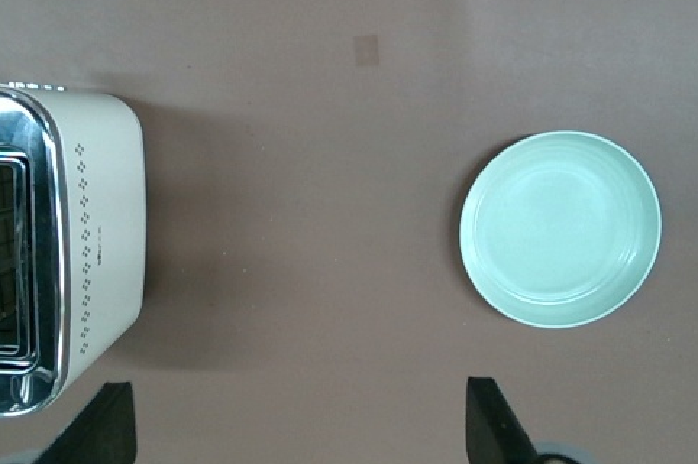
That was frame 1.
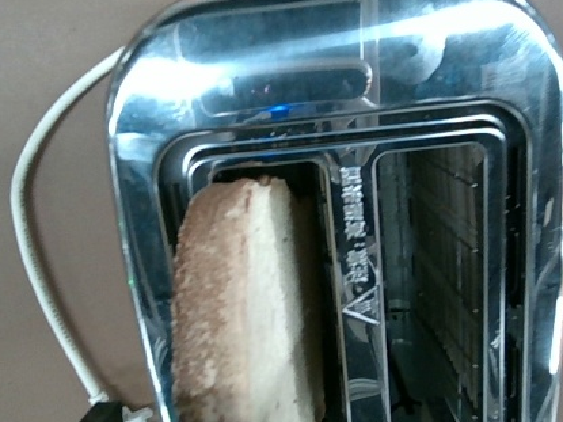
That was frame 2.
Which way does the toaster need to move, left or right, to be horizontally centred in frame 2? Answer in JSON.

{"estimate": "left"}

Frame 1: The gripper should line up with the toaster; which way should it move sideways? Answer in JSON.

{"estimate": "left"}

